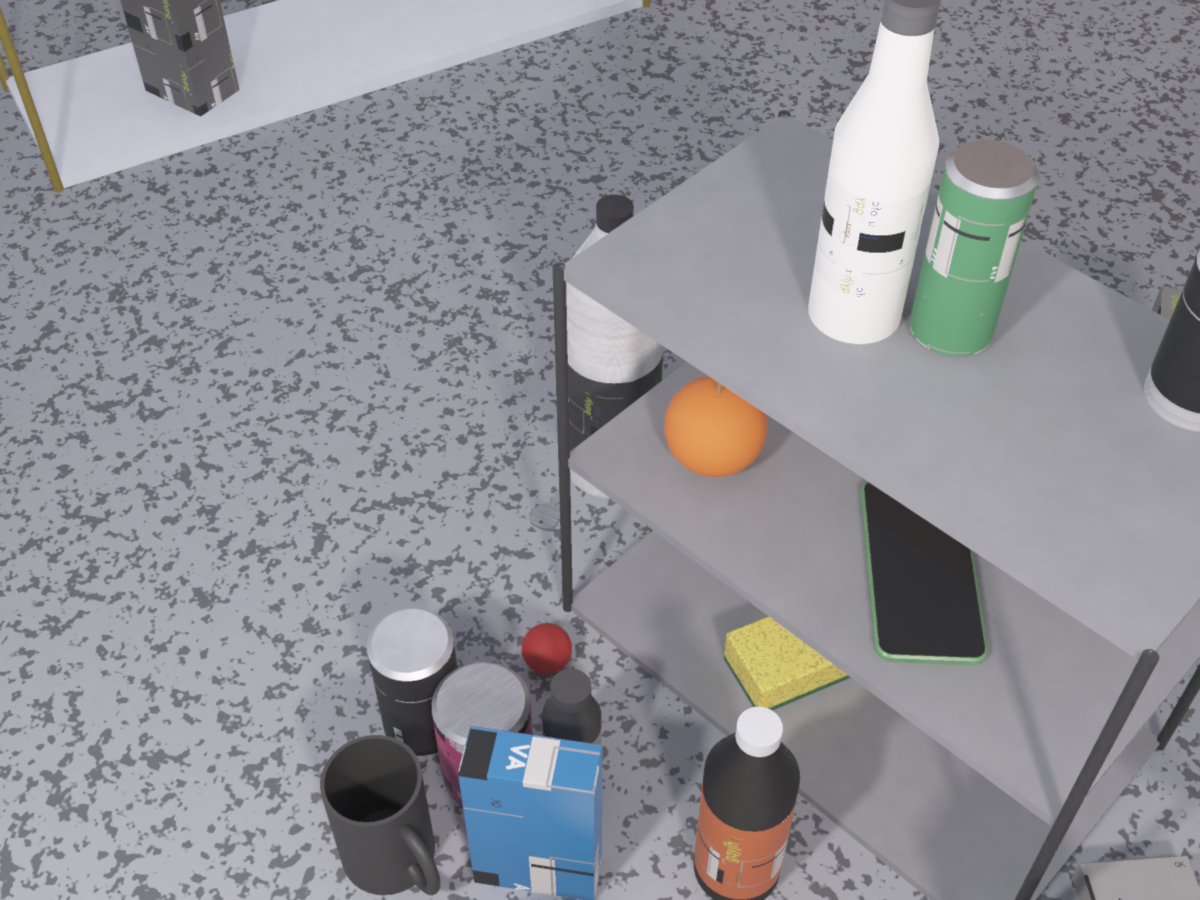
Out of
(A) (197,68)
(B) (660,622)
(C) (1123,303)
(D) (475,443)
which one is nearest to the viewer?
(C) (1123,303)

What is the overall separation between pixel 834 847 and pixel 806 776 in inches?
2.34

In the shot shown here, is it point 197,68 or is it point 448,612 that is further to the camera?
point 197,68

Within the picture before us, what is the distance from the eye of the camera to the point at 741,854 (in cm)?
101.6

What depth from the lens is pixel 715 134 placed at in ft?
5.62

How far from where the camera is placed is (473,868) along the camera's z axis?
1076 millimetres

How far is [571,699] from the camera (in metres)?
1.05

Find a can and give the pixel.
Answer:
(972, 246)

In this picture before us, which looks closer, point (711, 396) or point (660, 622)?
point (711, 396)

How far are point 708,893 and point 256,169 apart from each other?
100.1 centimetres

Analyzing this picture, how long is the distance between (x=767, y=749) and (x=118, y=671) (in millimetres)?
586

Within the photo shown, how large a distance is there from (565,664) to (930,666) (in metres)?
0.34

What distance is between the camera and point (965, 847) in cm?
110.5

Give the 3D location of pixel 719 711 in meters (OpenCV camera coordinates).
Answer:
(0.098, 0.215, 1.184)

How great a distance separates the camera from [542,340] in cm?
148.2

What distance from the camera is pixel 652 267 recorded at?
0.96 m

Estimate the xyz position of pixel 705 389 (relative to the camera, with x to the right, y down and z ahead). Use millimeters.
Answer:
(78, -45, 1060)

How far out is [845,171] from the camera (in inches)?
32.64

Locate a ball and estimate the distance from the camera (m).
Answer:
(546, 648), 1.188 m
